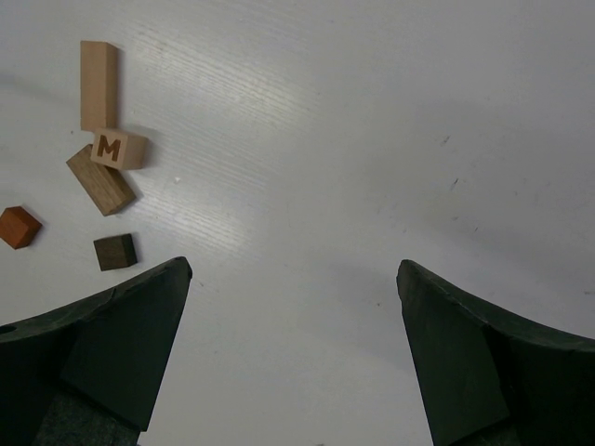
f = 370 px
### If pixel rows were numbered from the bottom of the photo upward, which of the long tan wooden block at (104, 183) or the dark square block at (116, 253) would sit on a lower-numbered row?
the dark square block

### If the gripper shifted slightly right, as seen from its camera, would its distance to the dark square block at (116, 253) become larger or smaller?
larger

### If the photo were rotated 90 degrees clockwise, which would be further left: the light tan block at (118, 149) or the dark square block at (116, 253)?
the dark square block

